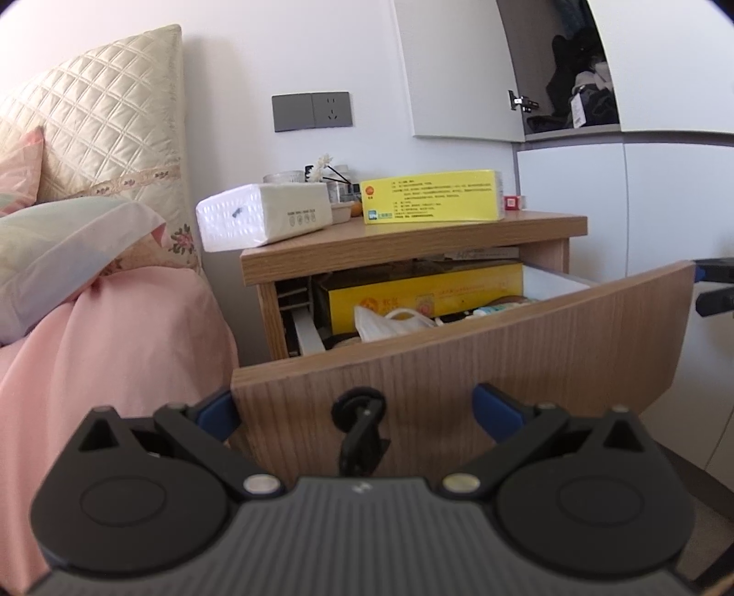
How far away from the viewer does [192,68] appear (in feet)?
1.690

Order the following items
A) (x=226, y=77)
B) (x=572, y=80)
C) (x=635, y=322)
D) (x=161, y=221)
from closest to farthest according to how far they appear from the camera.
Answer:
(x=635, y=322)
(x=161, y=221)
(x=226, y=77)
(x=572, y=80)

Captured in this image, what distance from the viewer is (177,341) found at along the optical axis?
0.908ft

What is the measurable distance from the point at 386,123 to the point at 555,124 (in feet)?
1.513

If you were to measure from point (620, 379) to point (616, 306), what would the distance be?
0.054 meters

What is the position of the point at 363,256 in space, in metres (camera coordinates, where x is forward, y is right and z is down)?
(0.279, -0.001, -0.040)

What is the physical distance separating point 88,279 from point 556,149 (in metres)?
0.916

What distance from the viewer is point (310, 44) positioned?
580 millimetres

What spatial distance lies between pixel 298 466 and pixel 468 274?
27.7 cm

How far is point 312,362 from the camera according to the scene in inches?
5.04

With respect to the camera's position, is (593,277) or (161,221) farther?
(593,277)

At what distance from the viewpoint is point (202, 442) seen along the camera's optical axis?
7.1 cm

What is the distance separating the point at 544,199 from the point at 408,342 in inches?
32.39

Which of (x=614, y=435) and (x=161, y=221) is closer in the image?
(x=614, y=435)

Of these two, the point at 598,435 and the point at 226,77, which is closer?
the point at 598,435

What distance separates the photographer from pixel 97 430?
0.219ft

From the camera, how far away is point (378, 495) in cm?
5.6

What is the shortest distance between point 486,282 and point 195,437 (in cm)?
33.8

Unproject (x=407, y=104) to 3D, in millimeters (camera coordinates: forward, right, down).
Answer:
(680, 99, -461)

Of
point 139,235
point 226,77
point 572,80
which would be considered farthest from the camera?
point 572,80

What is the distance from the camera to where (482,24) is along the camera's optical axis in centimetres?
65.0

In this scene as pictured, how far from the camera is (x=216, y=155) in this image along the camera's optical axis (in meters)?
0.592

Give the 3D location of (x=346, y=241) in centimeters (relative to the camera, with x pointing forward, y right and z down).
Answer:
(27.1, -1.4, -5.1)
